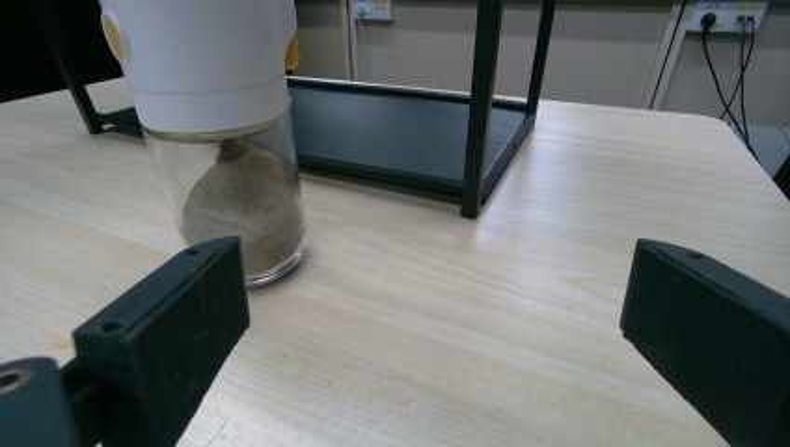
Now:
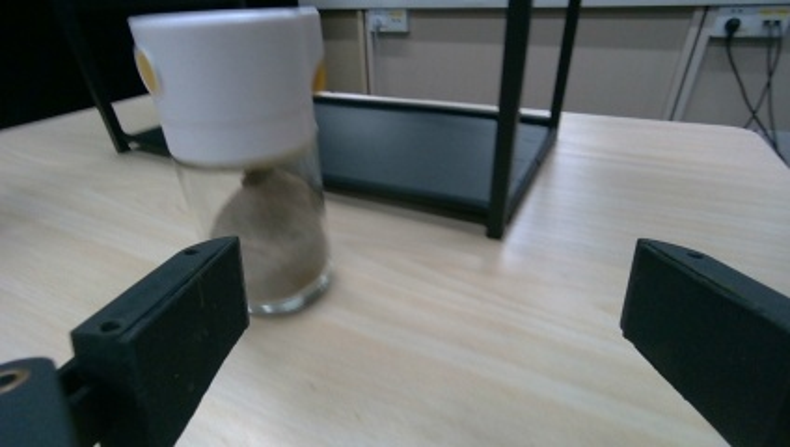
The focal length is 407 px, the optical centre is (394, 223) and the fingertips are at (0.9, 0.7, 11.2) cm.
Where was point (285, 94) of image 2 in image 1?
[255, 63]
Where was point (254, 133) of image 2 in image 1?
[225, 102]
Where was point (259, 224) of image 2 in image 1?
[233, 198]
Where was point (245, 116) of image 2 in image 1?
[215, 83]
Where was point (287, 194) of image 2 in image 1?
[262, 170]
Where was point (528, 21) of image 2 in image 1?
[500, 5]
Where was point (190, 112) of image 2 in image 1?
[159, 77]
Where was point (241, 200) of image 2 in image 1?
[214, 175]
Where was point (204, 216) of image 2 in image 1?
[175, 190]
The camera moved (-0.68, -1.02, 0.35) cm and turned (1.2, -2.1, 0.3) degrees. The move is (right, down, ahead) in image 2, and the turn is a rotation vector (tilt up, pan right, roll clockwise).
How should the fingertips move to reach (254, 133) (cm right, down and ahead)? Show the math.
In image 1: (225, 102)
Lens distortion: small
Corrected for the turn = (225, 102) rotated by (-1.2, 2.1, -0.3) degrees = (243, 114)
Shift in y = 114 - 133 = -19 px
Pixels from centre = 114 - 223 = -109 px
Depth = (focal length * move down - pixels from centre * move ahead) / shift = (407 * (-1.02) - (-109) * 0.35) / (-19) = (-415.14 - (-38.15)) / (-19) = -376.99 / (-19) = 19.8 cm
Right of the camera = (x - centre x) * depth / focal length = (254 - 394) * 19.8 / 407 = -6.8 cm
Down from the camera = (y - centre y) * depth / focal length = (133 - 223) * 19.8 / 407 = -4.4 cm
From the fingertips = (right, down, depth) - fingertips = (-6.8, -4.4, 19.8) - (0.9, 0.7, 11.2) = (-7.7, -5.1, 8.6) cm
Between the fingers? no
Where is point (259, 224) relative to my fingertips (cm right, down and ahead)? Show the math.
In image 1: (233, 198)
Lens distortion: small, but the parallax is too slight for a reliable depth
Depth: about 22.3 cm
Right of the camera = (x - centre x) * depth / focal length = (259 - 394) * 22.3 / 407 = -7.4 cm
Down from the camera = (y - centre y) * depth / focal length = (224 - 223) * 22.3 / 407 = 0.1 cm
From the fingertips = (right, down, depth) - fingertips = (-7.4, 0.1, 22.3) - (0.9, 0.7, 11.2) = (-8.3, -0.6, 11.1) cm
Between the fingers? no
